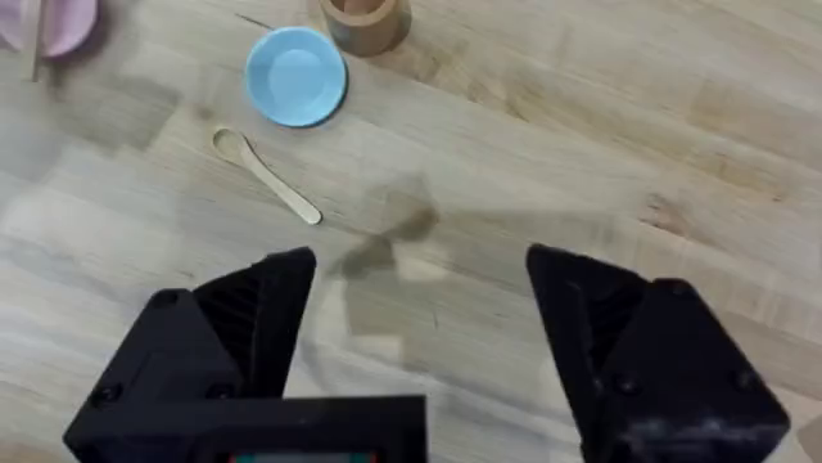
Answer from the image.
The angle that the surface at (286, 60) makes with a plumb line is 87°.
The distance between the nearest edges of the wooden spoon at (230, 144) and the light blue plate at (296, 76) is 2.4 centimetres.
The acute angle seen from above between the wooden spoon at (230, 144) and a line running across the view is 45°.
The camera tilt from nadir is 2°.
